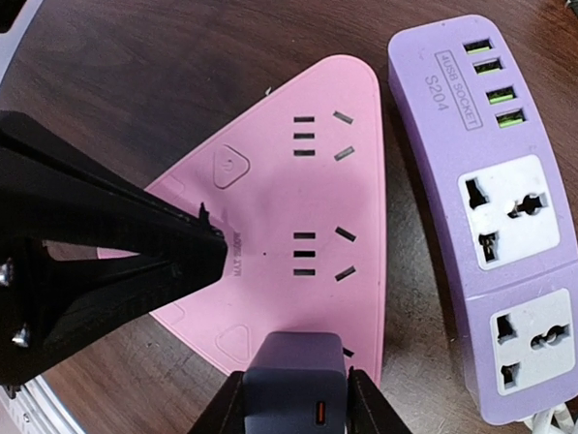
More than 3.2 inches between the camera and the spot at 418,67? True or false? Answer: True.
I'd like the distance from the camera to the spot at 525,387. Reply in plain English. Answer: Looks like 3.5 inches.
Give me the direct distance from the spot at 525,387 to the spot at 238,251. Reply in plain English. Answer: Roughly 4.7 inches.
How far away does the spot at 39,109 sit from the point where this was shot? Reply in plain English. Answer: I'd estimate 9.0 inches.
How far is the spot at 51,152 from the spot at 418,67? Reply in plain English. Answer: Approximately 4.8 inches.
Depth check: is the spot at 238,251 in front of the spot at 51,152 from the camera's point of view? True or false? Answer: False.
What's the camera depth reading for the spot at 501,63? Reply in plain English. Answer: About 3.9 inches.
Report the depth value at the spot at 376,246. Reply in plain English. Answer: That's 4.3 inches.
